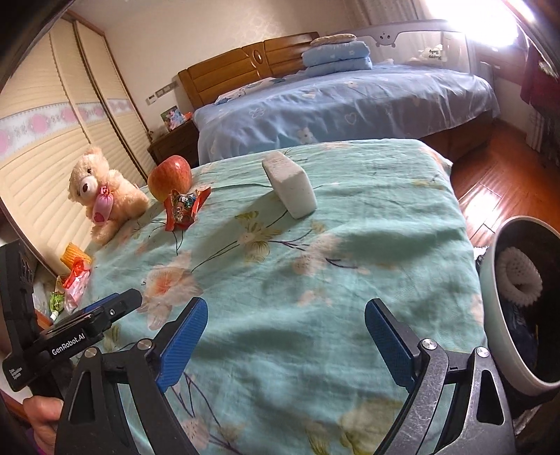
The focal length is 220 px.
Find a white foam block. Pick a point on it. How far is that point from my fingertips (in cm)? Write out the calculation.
Where the fingertips would meet: pixel (286, 299), depth: about 12.9 cm
White foam block: pixel (288, 179), depth: about 19.1 cm
Forward = object depth - fingertip depth = 19.1 - 12.9 = 6.2 cm
Right of the fingertips: about 0.3 cm
Down from the fingertips: about -9.2 cm
Total distance = sqrt(forward^2 + right^2 + down^2) = sqrt(6.2^2 + 0.3^2 + (-9.2)^2) = 11.1 cm
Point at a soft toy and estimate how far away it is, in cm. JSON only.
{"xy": [111, 201], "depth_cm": 35.4}
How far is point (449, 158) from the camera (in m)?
0.796
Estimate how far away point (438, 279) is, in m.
0.123
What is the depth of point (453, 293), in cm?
11.2
